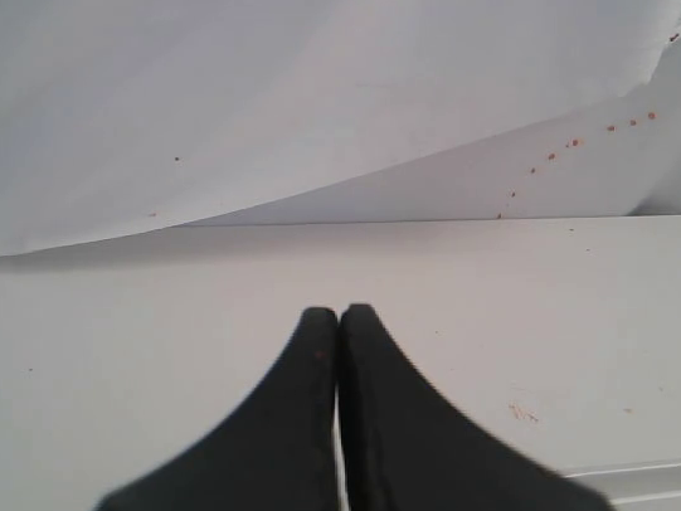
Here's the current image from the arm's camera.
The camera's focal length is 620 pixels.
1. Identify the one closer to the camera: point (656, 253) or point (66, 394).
point (66, 394)
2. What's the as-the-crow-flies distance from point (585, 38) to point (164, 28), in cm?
38.5 centimeters
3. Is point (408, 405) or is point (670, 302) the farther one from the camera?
point (670, 302)
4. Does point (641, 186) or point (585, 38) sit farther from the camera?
point (641, 186)
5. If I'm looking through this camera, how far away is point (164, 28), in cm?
54.0 centimeters
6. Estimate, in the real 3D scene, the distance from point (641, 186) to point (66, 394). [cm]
63.0 centimeters
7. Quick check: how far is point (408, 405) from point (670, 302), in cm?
57.7 centimeters
